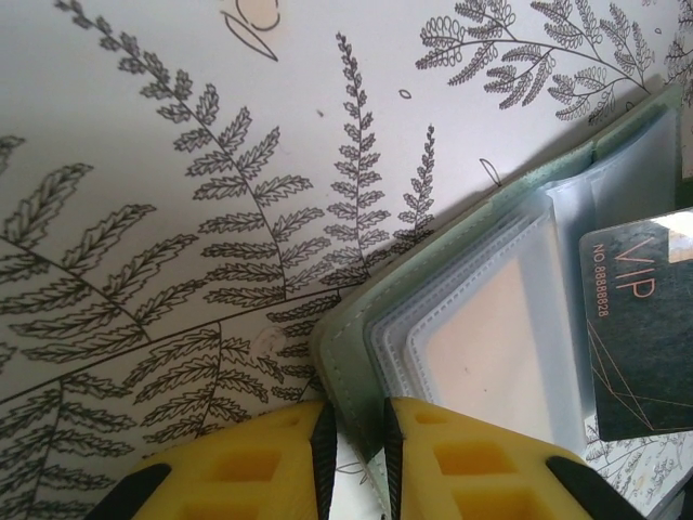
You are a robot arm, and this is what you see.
Looking through the camera, the spot at pixel column 263, row 410 is about 8 cm away.
The picture puts the dark VIP card located at column 639, row 325 at a depth of 12 cm.
Compared with the spot at pixel column 77, row 354, the spot at pixel column 654, row 165 is farther from the lens by 8 cm.
Between the spot at pixel column 492, row 282 and the spot at pixel column 299, row 482, the one closer to the camera is the spot at pixel column 299, row 482.
